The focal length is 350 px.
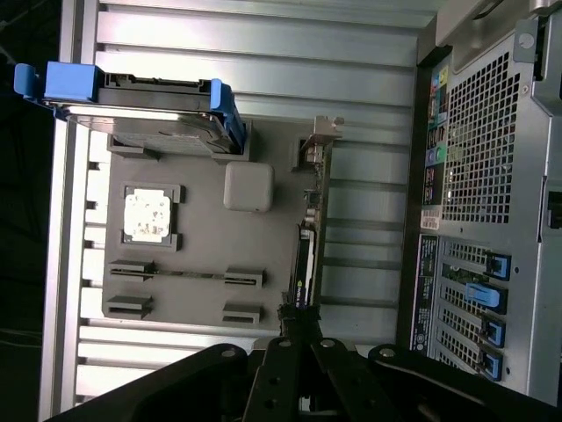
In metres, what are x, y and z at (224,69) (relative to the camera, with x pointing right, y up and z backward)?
(-0.056, 0.147, -0.346)

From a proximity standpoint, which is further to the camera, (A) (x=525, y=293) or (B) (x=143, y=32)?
(B) (x=143, y=32)

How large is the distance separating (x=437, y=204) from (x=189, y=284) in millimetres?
244

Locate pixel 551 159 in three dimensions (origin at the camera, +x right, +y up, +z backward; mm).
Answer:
(144, 30, -182)

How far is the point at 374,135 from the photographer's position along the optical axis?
34.6 centimetres

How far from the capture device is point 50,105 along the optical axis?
19.6 cm

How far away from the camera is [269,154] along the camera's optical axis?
34.2 cm

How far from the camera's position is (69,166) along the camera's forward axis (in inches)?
13.54

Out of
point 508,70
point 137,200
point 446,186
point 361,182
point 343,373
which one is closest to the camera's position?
point 343,373

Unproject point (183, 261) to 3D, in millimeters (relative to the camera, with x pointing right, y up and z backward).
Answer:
(-95, -46, -342)

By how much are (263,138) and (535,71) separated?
0.22m

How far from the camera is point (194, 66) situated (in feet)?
1.13

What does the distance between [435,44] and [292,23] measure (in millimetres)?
139

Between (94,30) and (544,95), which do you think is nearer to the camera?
(544,95)

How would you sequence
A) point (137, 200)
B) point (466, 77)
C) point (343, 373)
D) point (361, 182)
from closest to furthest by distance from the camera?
point (343, 373) → point (466, 77) → point (137, 200) → point (361, 182)

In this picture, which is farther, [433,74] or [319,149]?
[433,74]

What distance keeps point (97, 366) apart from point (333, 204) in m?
0.29

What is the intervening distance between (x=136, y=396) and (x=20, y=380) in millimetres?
1522

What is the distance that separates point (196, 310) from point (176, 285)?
0.106ft

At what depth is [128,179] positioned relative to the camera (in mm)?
339

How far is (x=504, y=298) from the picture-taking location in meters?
0.20

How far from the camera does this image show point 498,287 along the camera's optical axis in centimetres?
21.2

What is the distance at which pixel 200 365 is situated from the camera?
0.09 metres
